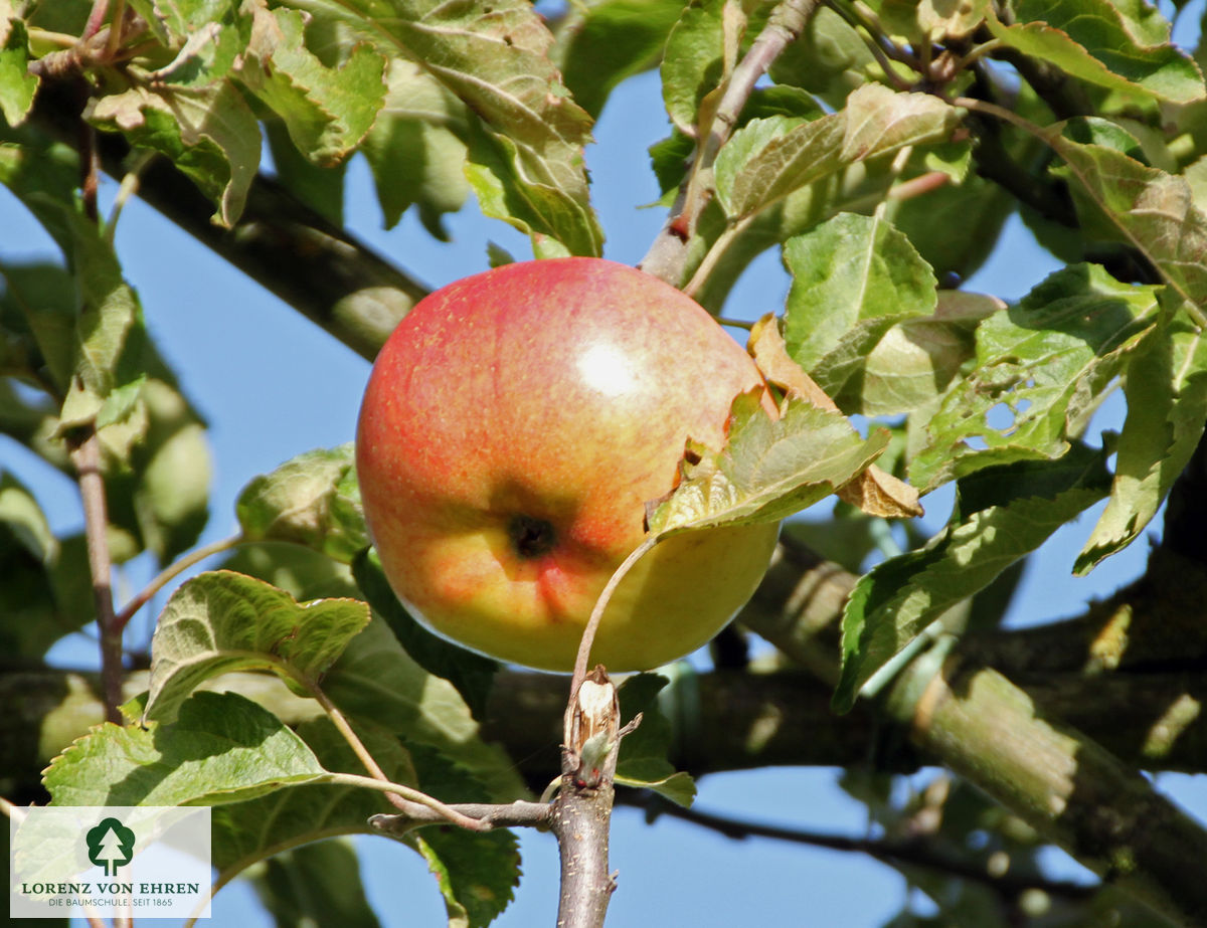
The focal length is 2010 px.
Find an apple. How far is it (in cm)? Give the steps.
Pixel: (551, 461)
Endpoints: (497, 269), (610, 668)
Size in the image = √((610 − 497)² + (668 − 269)²) = 415 px
Physical size ≈ 7.4 cm
Depth = focal length × physical size ÷ size in the image = 2010 × 7.4 ÷ 415 = 35.8 cm
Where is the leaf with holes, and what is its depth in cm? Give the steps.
Pixel: (962, 556)
Endpoints: (834, 694), (1094, 450)
Size in the image = √((1094 − 834)² + (694 − 450)²) = 357 px
Physical size ≈ 6.8 cm
Depth = focal length × physical size ÷ size in the image = 2010 × 6.8 ÷ 357 = 38.3 cm
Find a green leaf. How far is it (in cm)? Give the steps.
Pixel: (183, 758)
Endpoints: (43, 777), (304, 743)
Size in the image = √((304 − 43)² + (777 − 743)²) = 263 px
Physical size ≈ 4.8 cm
Depth = focal length × physical size ÷ size in the image = 2010 × 4.8 ÷ 263 = 36.7 cm
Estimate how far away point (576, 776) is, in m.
0.296
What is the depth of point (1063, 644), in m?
0.499
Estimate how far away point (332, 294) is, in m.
0.451
